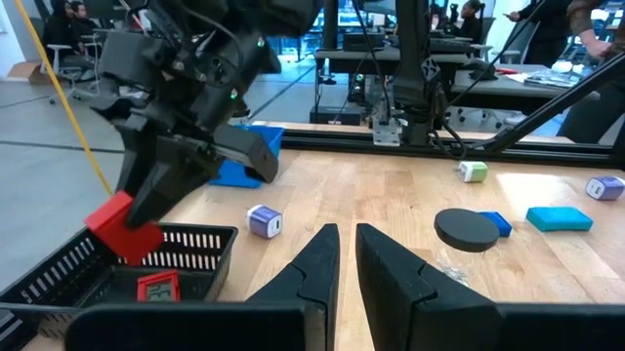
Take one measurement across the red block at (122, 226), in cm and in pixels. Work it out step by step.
Real size ≈ 5.4 cm
Endpoints: (103, 206), (148, 253)
Size in pixels = √((148 - 103)² + (253 - 206)²) = 65 px
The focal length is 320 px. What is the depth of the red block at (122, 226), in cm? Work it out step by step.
Distance from the camera = focal length · real size / size in pixels = 320 · 5.4 / 65 = 26.6 cm
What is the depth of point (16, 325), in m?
0.25
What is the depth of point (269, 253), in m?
0.36
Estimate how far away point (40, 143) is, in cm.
292.7
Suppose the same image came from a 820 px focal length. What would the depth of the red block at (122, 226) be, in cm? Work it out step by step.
Distance from the camera = focal length · real size / size in pixels = 820 · 5.4 / 65 = 68.1 cm
